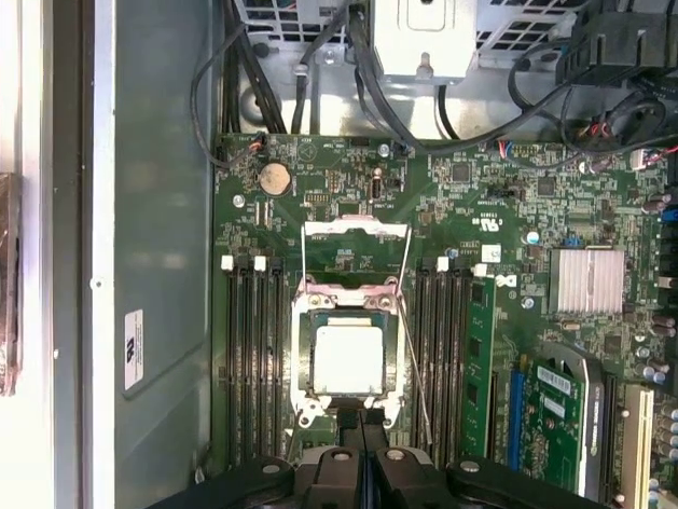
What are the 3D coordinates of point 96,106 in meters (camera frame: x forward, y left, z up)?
(0.131, 0.075, 0.046)

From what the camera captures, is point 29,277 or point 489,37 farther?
point 29,277

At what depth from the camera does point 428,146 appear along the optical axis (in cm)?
27.4

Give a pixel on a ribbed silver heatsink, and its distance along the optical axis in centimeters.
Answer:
(584, 283), 27.8 centimeters

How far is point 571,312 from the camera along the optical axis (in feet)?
0.936

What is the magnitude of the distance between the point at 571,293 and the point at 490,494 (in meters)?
0.222

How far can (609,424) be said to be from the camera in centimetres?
28.3

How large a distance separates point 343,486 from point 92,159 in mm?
119

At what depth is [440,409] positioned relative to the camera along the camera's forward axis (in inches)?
11.32

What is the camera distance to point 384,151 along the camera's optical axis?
0.924ft

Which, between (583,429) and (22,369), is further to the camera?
(22,369)

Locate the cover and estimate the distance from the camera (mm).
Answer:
[331, 227], 282 mm

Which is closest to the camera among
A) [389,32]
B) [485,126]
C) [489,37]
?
[389,32]

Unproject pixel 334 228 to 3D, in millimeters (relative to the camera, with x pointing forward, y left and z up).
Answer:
(282, 3, 17)

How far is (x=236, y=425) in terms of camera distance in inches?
11.16

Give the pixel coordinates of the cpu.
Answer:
(348, 357)

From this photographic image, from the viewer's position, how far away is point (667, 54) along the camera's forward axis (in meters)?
0.212

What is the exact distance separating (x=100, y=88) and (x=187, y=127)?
0.101 meters

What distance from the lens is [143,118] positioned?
0.562 feet

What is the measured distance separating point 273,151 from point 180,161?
2.91 inches

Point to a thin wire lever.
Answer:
(415, 363)
